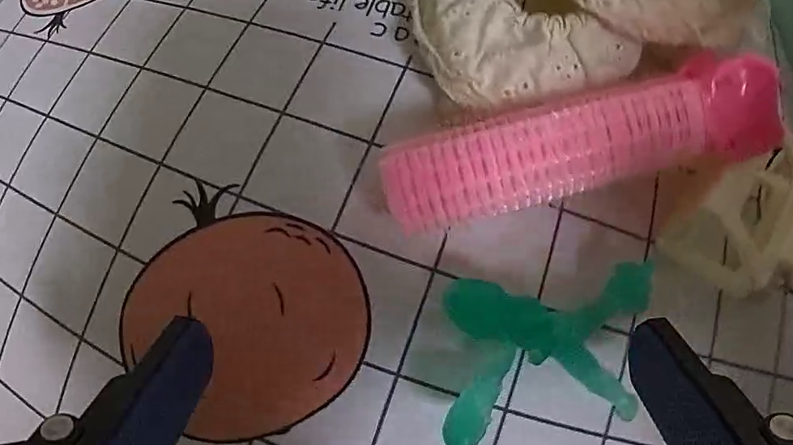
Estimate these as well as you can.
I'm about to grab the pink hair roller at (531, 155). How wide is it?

around 2.2cm

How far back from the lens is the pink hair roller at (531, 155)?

around 10.9cm

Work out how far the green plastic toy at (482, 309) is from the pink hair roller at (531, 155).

around 3.8cm

